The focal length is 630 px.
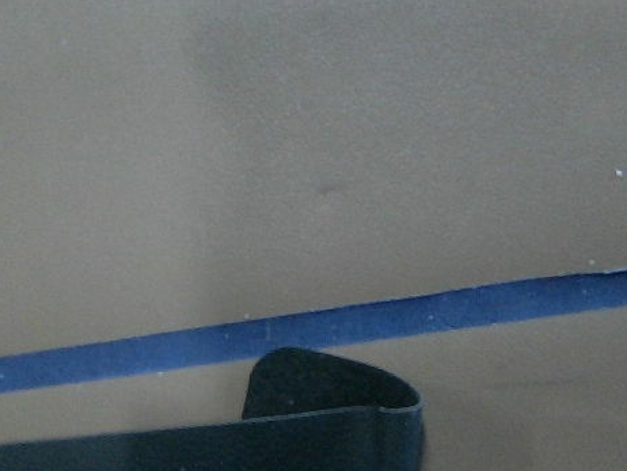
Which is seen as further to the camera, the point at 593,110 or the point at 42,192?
the point at 42,192

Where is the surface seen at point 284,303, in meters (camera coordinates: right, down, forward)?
(-0.008, 0.018, 0.166)

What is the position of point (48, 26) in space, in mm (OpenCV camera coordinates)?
(-73, -58, 176)

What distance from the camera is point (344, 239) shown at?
16.4 centimetres

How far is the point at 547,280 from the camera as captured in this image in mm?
156

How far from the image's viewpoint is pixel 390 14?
162mm

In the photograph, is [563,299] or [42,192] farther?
[42,192]

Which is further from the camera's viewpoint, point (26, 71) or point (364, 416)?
point (26, 71)

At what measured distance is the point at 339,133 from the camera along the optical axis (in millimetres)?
164

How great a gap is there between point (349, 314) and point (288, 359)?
0.020m

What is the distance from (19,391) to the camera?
0.178 m

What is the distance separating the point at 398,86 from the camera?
0.531ft

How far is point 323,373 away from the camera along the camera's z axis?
16.3 centimetres

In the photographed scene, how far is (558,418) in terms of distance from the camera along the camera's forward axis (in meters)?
0.156

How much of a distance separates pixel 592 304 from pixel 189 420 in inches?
4.32

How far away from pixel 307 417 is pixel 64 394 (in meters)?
0.072

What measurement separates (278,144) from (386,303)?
0.050 m

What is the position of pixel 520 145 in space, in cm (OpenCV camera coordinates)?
(5.2, -2.3, 15.7)

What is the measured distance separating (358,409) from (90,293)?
0.264 ft

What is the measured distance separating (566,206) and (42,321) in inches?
5.66

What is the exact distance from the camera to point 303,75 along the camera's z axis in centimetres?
16.6
